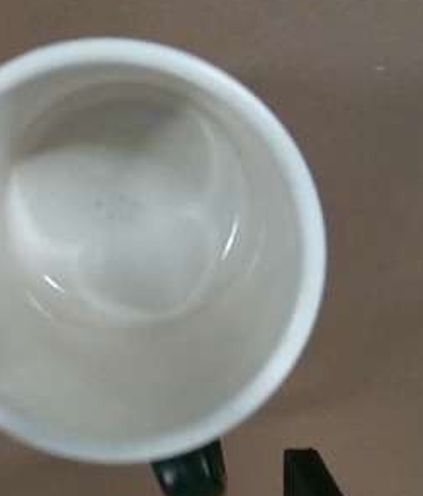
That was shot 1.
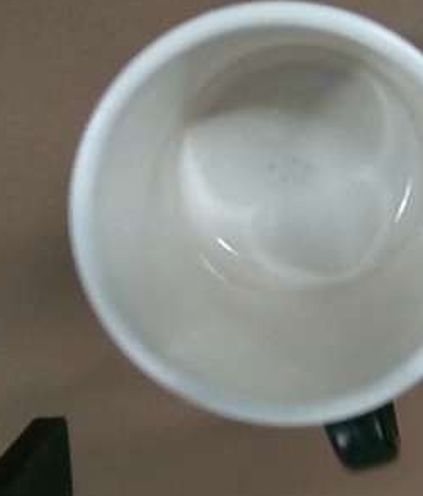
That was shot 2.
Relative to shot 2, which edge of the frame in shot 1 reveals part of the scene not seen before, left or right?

Right

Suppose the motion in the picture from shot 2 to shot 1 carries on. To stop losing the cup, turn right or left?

Left

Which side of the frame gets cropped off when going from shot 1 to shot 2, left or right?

Right

